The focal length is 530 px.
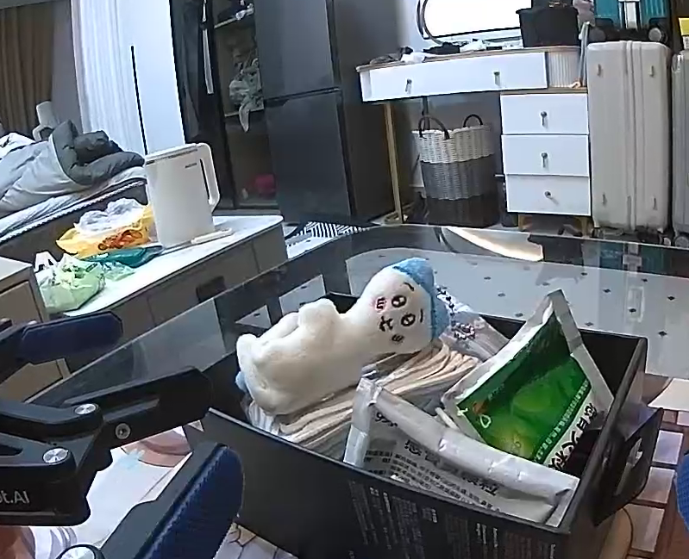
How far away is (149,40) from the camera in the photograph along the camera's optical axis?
3.032 meters

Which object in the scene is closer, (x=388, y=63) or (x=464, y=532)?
(x=464, y=532)

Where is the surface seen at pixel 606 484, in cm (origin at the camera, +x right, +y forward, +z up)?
(8.4, 15.0, -6.8)

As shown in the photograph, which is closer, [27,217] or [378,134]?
[27,217]

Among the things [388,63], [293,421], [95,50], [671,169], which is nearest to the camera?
[293,421]

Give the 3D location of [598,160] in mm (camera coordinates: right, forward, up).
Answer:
(894, 1709, 440)

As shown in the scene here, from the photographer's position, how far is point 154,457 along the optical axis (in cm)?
29.8

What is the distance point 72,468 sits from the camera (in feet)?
0.380

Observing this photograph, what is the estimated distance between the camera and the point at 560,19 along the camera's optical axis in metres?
1.668

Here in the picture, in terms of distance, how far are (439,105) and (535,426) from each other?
7.864ft

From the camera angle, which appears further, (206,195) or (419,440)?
(206,195)

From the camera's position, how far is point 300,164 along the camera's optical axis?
256.5 cm

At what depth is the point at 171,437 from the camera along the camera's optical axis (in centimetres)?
31.8

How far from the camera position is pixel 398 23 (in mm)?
2444

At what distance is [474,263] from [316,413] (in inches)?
15.68

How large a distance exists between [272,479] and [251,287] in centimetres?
39.8

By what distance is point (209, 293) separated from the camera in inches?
43.44

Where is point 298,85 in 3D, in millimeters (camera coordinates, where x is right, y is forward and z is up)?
(-246, 2405, 914)

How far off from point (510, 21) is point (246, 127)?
1.487 metres

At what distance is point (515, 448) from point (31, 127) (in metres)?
4.772

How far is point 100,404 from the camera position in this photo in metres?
0.153

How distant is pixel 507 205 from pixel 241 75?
1.626 m

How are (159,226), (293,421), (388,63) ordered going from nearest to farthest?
(293,421)
(159,226)
(388,63)
